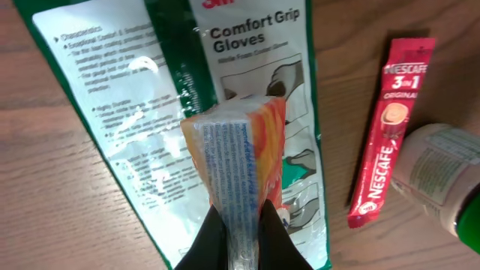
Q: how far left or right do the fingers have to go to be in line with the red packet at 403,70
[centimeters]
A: right by 10.9
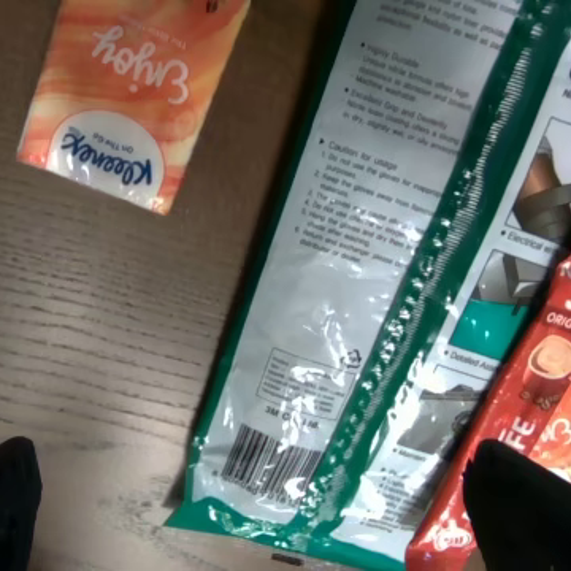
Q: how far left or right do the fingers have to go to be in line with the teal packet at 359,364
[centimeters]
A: right by 4.4
